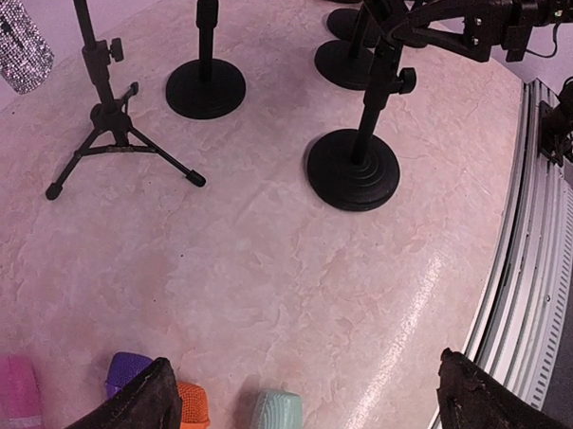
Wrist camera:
> When the tripod stand at (110, 117) is dragged toward the photo's centre, which side of it leads, right or left?
right
> Which side of centre, left or right, is the only one the silver glitter microphone is absent from?
right
> Which side of the silver glitter microphone would you tap to send it toward the middle of the picture, right or left?
left
> If the camera turned toward the tripod stand at (110, 117) and badly overshot, from which edge of the view would the tripod stand at (110, 117) leave, left or right?
right
